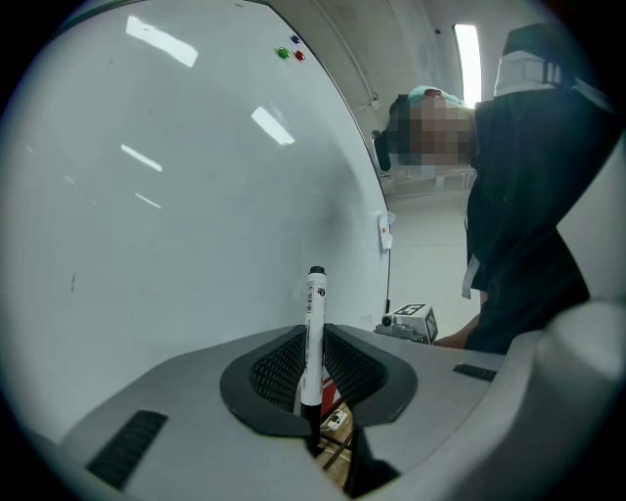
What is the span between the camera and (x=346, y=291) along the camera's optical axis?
11.41 inches

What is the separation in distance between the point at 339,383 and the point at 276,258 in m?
0.118

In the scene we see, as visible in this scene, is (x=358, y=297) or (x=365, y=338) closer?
(x=365, y=338)

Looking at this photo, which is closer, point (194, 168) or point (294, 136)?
point (194, 168)

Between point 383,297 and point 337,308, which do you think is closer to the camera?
point 337,308

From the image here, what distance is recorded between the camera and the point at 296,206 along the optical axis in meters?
0.172

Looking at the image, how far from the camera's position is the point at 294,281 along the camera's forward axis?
16.6 cm

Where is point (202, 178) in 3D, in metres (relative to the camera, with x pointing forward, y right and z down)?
(0.086, -0.080, -0.053)

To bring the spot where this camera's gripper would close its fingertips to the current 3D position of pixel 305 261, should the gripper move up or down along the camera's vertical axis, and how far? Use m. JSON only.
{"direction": "up", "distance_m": 0.040}

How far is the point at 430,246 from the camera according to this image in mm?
1785

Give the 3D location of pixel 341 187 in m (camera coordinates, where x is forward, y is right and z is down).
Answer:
(0.282, 0.057, -0.128)

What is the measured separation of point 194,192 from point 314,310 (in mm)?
124

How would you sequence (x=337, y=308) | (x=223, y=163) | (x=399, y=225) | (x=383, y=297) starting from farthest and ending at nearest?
(x=399, y=225)
(x=383, y=297)
(x=337, y=308)
(x=223, y=163)

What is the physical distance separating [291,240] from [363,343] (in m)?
0.124

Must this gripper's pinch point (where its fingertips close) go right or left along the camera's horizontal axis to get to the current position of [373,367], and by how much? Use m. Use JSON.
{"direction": "right", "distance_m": 0.020}

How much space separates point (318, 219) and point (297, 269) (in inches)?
3.18

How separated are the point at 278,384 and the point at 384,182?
2.613m

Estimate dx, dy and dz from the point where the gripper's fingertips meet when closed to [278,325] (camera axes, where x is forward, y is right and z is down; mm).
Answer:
(33, -45, 24)

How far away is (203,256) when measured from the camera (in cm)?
8.9

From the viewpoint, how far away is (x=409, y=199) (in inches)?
86.14

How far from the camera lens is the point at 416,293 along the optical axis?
5.593 ft

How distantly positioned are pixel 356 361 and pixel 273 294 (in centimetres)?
9.7

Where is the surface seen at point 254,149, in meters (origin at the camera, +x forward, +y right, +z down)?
(0.121, -0.057, -0.098)

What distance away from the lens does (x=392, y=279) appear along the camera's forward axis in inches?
76.71

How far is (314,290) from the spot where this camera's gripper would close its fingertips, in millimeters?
24

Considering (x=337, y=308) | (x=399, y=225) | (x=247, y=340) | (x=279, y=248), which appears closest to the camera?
(x=247, y=340)

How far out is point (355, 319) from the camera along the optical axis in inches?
13.08
